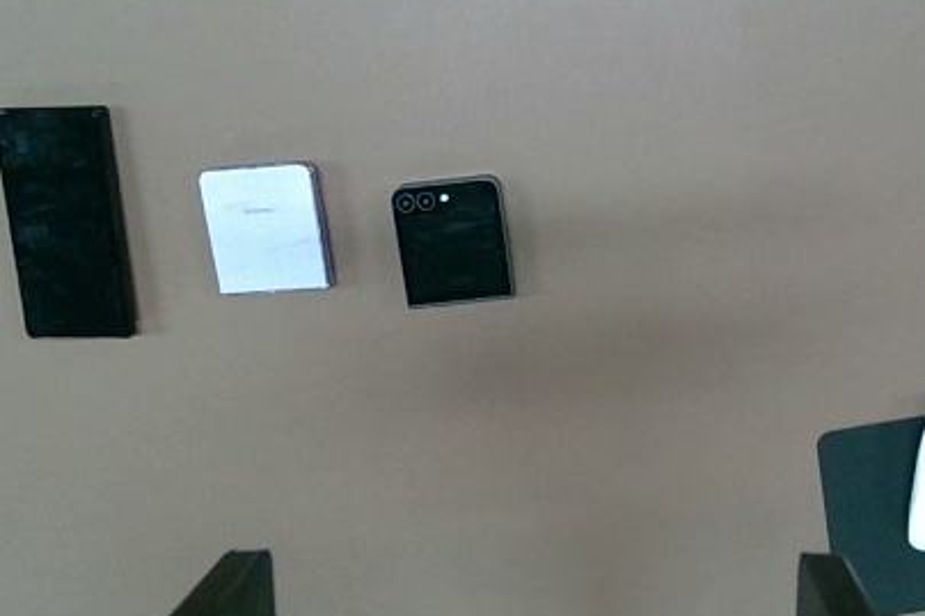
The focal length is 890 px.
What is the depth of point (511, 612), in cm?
67.1
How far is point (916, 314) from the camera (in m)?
0.616
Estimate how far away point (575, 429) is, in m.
0.635
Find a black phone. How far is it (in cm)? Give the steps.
Pixel: (53, 149)
Endpoints: (50, 109), (81, 336)
Apparent size = √((81 − 50)² + (336 − 109)²) = 229 px
Actual size ≈ 15.4 cm
Distance = focal length × actual size / apparent size = 890 × 15.4 / 229 = 59.9 cm
